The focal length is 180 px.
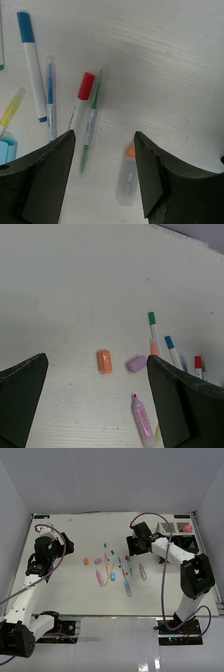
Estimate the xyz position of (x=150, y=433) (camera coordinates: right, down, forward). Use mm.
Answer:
(74, 191, 358)

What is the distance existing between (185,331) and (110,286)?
0.22m

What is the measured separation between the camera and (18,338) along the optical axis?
0.32m

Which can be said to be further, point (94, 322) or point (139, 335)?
point (139, 335)

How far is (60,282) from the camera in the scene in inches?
14.60

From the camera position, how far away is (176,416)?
0.09 metres

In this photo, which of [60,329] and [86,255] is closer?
[60,329]

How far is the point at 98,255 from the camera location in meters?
0.42

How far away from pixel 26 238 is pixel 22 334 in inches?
7.97

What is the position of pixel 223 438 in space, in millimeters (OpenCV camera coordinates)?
(37, 34, 62)

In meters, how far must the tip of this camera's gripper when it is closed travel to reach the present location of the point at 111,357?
0.23

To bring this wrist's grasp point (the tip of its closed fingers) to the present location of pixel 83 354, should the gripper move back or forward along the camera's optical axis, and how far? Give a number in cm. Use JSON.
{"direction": "forward", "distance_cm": 20.4}

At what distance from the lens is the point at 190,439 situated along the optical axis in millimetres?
79

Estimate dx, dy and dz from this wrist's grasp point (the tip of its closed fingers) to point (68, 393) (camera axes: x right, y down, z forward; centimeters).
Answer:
(-6.5, 8.6, 17.6)

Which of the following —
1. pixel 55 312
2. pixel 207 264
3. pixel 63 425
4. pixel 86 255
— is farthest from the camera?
pixel 207 264

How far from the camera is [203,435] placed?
7.0 cm

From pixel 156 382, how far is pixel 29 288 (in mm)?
313

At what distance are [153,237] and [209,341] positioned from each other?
31.6 centimetres

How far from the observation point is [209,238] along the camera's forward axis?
0.59m

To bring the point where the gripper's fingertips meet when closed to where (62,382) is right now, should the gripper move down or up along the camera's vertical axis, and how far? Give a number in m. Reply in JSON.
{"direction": "down", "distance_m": 0.066}

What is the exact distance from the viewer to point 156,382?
0.13 m

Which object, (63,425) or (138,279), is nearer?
(63,425)

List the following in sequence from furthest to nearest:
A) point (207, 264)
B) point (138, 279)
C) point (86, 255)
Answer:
point (207, 264), point (138, 279), point (86, 255)

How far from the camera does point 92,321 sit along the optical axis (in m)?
0.38

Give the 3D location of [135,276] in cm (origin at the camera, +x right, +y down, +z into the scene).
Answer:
(5.6, -14.3, 44.7)

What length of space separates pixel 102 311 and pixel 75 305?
0.06 metres

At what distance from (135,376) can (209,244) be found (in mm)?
524
